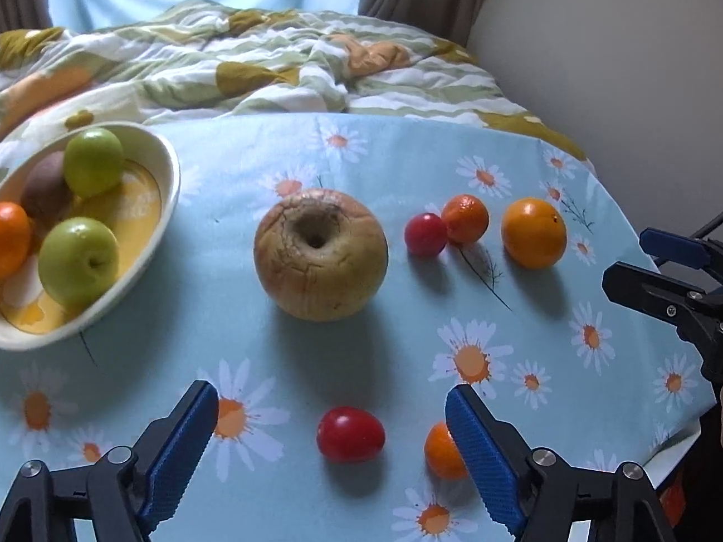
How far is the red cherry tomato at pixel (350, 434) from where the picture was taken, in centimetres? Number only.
16
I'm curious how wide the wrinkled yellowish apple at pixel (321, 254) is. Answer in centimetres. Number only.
7
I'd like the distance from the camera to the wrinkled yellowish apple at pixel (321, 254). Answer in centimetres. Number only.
16
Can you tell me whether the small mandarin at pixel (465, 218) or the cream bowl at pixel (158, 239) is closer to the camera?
cream bowl
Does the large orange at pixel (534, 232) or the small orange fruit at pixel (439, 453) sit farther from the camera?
large orange
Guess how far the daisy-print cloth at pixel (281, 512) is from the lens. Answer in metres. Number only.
0.15
